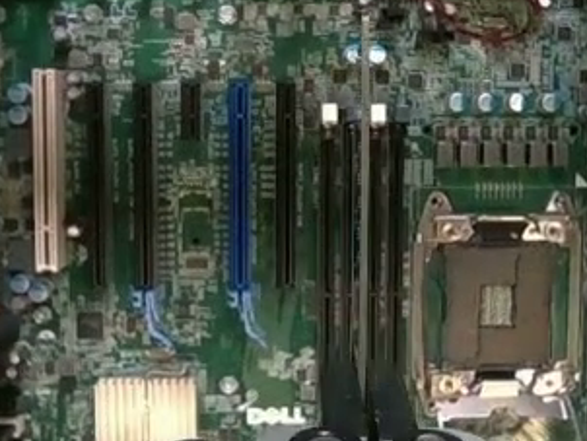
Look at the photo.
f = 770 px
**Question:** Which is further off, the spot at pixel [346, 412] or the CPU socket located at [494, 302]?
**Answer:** The CPU socket located at [494, 302].

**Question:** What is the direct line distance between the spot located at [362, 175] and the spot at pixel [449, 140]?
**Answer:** 4.2 cm.

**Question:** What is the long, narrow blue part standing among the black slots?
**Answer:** It is an expansion card slot.

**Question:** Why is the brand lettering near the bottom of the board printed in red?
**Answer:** The brand lettering isn't red; it is white.

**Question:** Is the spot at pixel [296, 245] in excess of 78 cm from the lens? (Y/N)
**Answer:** N.

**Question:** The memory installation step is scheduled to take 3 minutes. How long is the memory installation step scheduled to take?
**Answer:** It is scheduled to take 3 minutes.

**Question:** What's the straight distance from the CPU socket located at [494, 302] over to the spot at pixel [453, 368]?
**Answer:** 3.5 cm.

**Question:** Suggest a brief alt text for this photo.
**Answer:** Green computer circuit board seen from above

